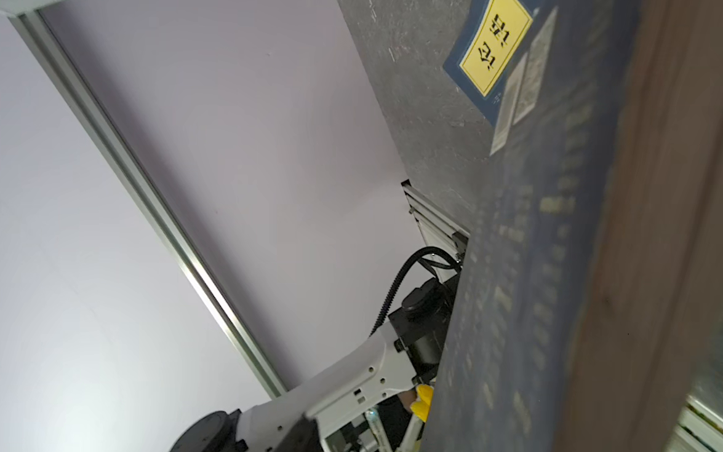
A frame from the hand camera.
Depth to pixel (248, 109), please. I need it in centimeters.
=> Approximately 68.6 centimeters.
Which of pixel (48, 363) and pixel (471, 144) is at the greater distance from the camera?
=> Pixel (48, 363), by depth.
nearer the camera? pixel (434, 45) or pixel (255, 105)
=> Pixel (434, 45) is nearer.
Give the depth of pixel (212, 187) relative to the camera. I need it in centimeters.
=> Roughly 71.6 centimeters.
